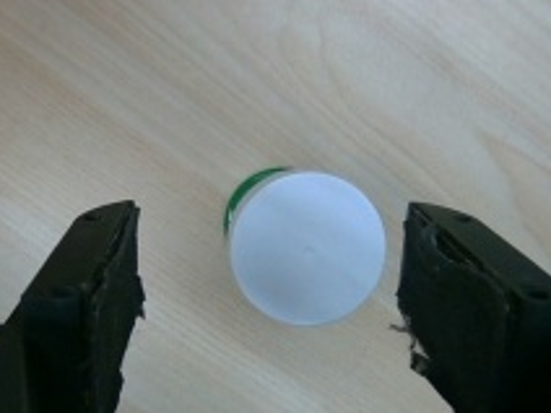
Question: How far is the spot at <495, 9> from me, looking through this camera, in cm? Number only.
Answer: 20.1

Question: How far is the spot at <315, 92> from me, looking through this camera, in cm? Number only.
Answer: 19.6

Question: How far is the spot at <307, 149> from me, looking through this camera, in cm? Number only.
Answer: 19.7

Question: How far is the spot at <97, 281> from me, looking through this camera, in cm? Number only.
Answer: 7.5

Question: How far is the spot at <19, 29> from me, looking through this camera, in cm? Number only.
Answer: 18.2

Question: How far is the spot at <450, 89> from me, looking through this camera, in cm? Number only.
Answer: 20.2

